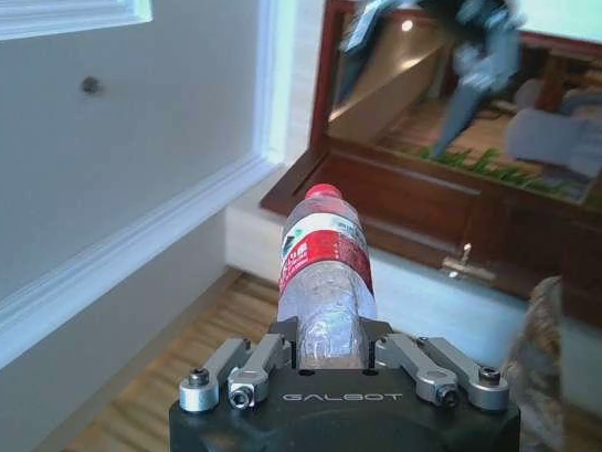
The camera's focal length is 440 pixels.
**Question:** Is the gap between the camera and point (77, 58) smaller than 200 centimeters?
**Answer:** Yes.

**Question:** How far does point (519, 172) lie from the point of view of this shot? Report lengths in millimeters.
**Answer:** Approximately 1922 millimeters.

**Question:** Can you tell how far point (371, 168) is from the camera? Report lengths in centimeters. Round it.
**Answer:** Approximately 221 centimeters.

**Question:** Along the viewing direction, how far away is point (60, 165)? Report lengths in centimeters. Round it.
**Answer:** Approximately 153 centimeters.

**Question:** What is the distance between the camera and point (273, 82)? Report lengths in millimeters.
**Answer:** Approximately 2397 millimeters.

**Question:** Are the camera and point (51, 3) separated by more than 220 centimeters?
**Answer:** No.

